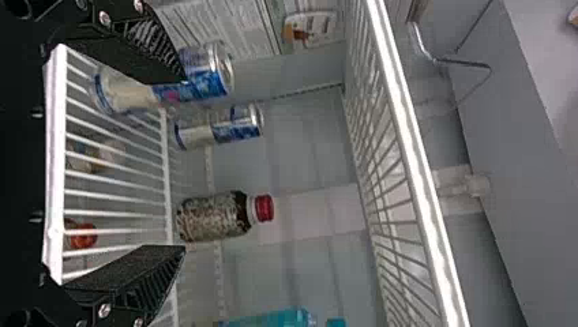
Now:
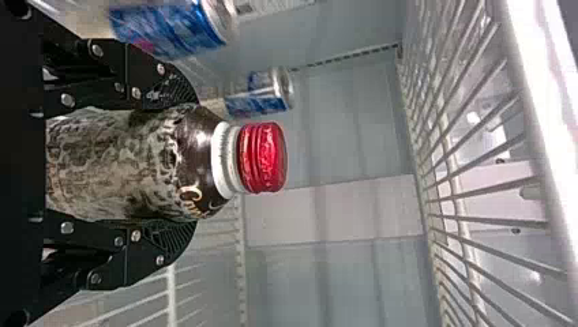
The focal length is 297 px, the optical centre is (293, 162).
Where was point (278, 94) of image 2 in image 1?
[254, 124]
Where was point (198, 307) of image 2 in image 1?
[190, 298]
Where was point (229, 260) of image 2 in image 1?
[210, 261]
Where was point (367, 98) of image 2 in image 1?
[319, 124]
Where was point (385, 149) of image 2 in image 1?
[334, 163]
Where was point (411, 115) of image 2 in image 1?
[353, 137]
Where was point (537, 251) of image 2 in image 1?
hidden
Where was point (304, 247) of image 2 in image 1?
[273, 246]
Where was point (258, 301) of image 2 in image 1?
[235, 296]
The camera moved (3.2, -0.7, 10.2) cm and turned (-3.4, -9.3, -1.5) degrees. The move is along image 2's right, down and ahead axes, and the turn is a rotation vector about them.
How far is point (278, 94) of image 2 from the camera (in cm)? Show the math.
Match in image 1: (254, 124)
Lens distortion: small
Without the rotation = (254, 124) rotated by (3.4, 9.3, 1.5) degrees = (304, 106)
Disparity in x = 304 - 278 = 26 px
Pixels from centre = 304 - 293 = 11 px
Depth = (focal length * move right - pixels from centre * move ahead) / disparity = (297 * 3.2 - 11 * 10.2) / 26 = (950.4 - 112.2) / 26 = 838.2 / 26 = 32.2 cm
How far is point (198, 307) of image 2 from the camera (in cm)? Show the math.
Match in image 1: (190, 298)
Lens distortion: small
Without the rotation = (190, 298) rotated by (3.4, 9.3, 1.5) degrees = (240, 270)
Disparity in x = 240 - 198 = 42 px
Pixels from centre = 240 - 293 = -53 px
Depth = (focal length * move right - pixels from centre * move ahead) / disparity = (297 * 3.2 - (-53) * 10.2) / 42 = (950.4 - (-540.6)) / 42 = 1491 / 42 = 35.5 cm
